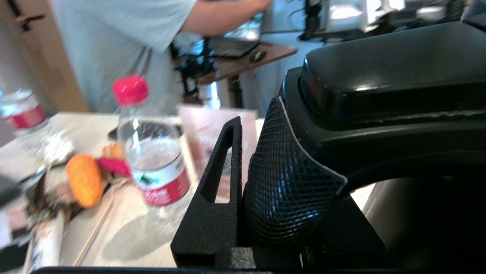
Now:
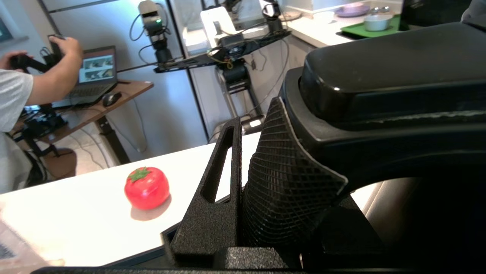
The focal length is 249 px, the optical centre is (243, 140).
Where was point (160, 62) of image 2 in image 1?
[308, 30]
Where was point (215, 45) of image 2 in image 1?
[373, 20]
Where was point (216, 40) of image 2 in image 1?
[378, 15]
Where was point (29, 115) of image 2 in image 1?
[192, 56]
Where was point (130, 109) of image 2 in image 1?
[256, 73]
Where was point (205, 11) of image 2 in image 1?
out of view
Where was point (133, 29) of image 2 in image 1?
out of view
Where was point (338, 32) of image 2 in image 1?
out of view
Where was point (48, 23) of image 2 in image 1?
out of view
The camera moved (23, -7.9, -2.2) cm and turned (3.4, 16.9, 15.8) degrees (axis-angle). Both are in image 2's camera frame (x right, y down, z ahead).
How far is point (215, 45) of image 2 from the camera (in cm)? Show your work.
Match in image 1: (373, 20)
Lens distortion: small
Corrected for the turn = (373, 20) rotated by (-3.4, -16.9, -15.8) degrees = (258, 28)
Parallax in x = 258 - 215 = 43 px
Pixels from centre = 258 - 243 = 15 px
Depth = (focal length × move right - pixels from centre × move ahead) / parallax = (249 × 23 - 15 × (-2.2)) / 43 = (5727 - (-33)) / 43 = 5760 / 43 = 134.0 cm
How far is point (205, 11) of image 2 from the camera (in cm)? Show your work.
Match in image 1: out of view, so can't triangulate
Depth by eye ≈ 131.0 cm
